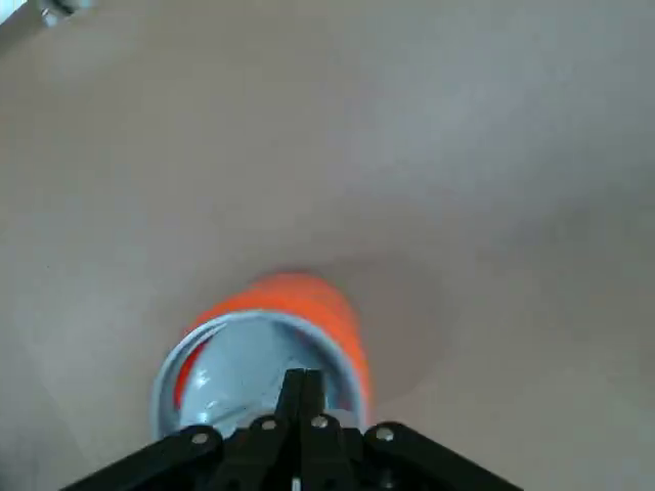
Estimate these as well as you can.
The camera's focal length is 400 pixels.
the camera and the point at (399, 71) more than 40 inches apart?
Answer: No.
the camera and the point at (281, 265) more than 40 inches apart?
Answer: No.
the camera and the point at (198, 172) more than 30 inches apart?
Answer: No.
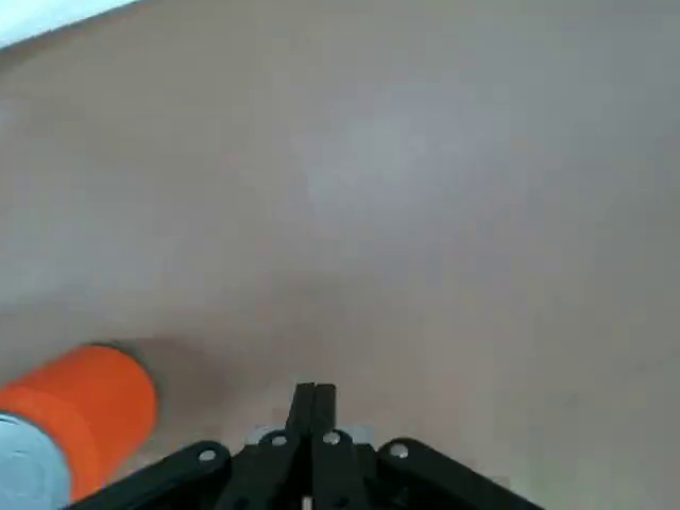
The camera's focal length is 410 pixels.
the camera and the point at (480, 491) more than 1.9 inches apart?
Answer: Yes.
the camera and the point at (390, 452) more than 9.5 inches apart?
Answer: No.
the camera and the point at (397, 448) more than 7 inches apart?
Answer: No.
